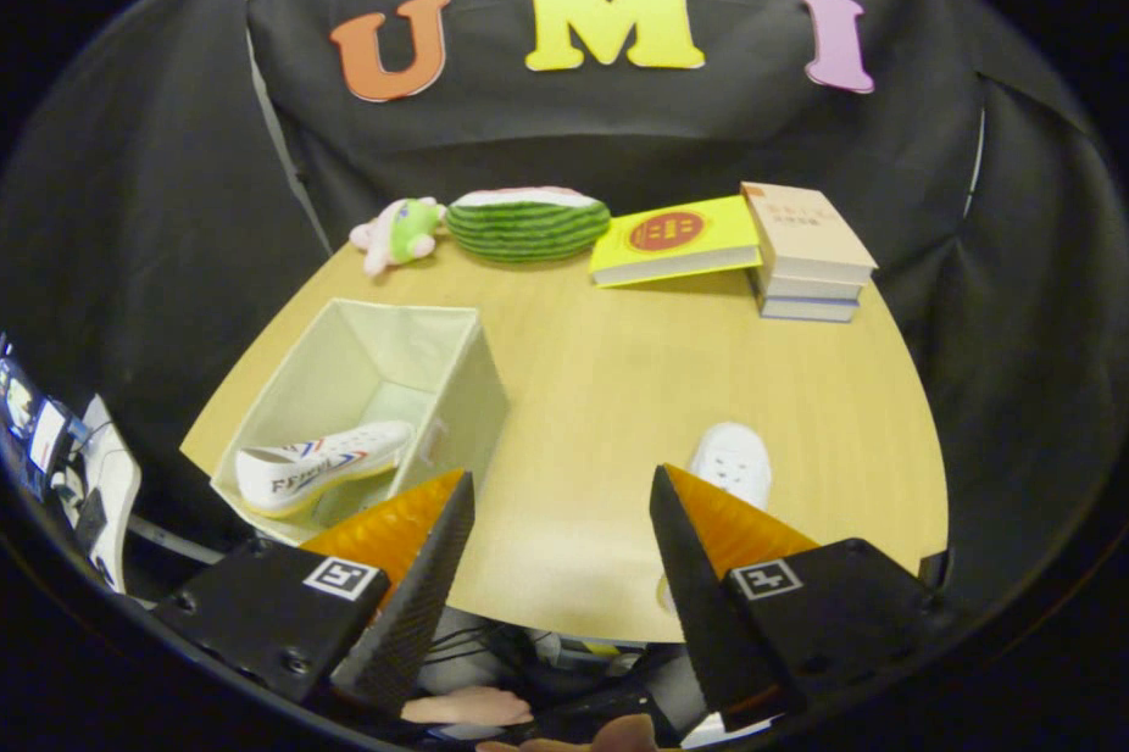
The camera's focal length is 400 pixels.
Let me know the length of the watermelon-striped cushion at <527, 223>. A rough figure will do. Answer: 29cm
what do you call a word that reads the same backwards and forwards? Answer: a palindrome
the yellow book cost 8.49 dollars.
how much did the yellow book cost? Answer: 8.49 dollars
Need to know the nearer one: the box at <456, 365> or the watermelon-striped cushion at <527, 223>. Answer: the box
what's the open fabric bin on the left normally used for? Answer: it's used for storing things and keeping them tidy.
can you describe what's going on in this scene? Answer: a two-fingered gripper with orange and black jaws is reaching over a workspace that has a pale bin with a white shoe in it and another white shoe on the right. a pink and green plush, a watermelon-patterned cushion and some books are lined up at the back. colourful letters hang on dark fabric behind them.
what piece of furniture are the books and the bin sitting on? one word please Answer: table
How far back from the lens is the yellow book at <673, 240>? A rough figure will do. Answer: 60cm
